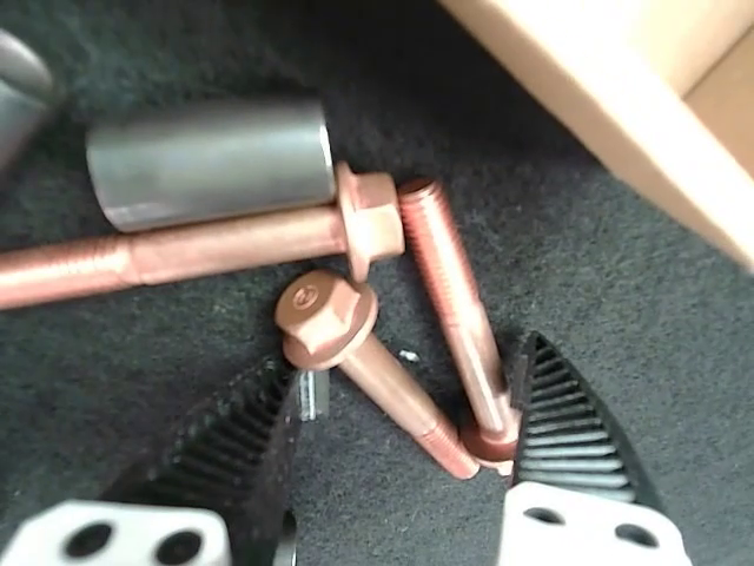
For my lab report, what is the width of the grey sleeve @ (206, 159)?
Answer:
2.0 cm
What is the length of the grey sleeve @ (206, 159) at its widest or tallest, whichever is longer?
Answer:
3.9 cm
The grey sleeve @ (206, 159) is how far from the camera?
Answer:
8.9 cm
